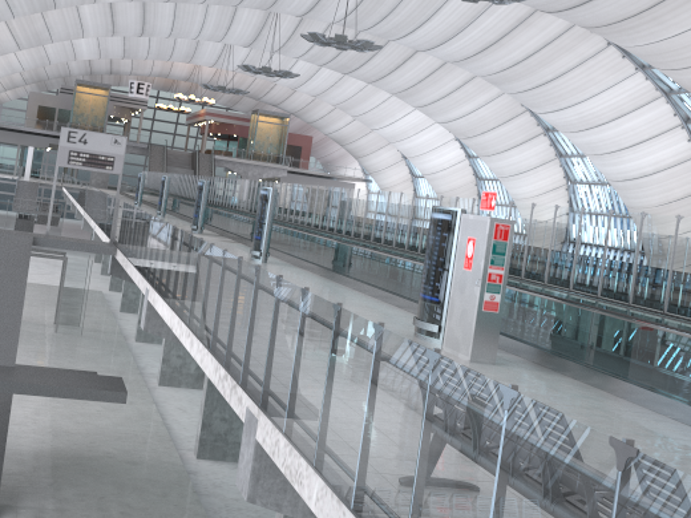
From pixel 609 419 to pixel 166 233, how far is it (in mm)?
8359

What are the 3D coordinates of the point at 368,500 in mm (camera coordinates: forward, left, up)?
(6396, -128, -1294)

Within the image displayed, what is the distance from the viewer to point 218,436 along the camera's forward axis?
2987 centimetres

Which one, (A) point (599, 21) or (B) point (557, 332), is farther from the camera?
(A) point (599, 21)

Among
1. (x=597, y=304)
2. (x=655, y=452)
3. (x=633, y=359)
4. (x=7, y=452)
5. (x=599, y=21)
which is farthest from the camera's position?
(x=599, y=21)

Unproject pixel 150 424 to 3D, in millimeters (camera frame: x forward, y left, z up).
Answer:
(32672, 5307, -4508)

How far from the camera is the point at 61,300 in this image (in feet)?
157

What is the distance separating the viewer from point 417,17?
62.5 m

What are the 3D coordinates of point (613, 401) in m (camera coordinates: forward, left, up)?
(12.78, -2.91, -1.55)

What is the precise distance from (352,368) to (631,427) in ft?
16.5

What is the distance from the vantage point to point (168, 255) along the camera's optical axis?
56.2 feet

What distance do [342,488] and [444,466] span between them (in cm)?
167

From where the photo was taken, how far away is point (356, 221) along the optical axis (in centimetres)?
3128

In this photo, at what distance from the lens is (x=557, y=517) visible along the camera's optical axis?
4.22m

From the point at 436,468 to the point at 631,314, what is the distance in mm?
11009

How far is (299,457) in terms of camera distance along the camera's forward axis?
8063 mm

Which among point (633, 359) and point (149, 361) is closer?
point (633, 359)

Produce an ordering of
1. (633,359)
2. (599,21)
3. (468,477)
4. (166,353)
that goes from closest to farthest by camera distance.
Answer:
(468,477) → (633,359) → (166,353) → (599,21)

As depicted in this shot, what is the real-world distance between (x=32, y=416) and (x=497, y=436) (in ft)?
93.3

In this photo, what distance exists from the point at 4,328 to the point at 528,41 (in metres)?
44.8

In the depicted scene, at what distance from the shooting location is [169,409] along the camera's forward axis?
117ft

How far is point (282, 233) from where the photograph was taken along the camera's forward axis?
32.9 meters

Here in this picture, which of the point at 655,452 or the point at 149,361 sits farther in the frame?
the point at 149,361
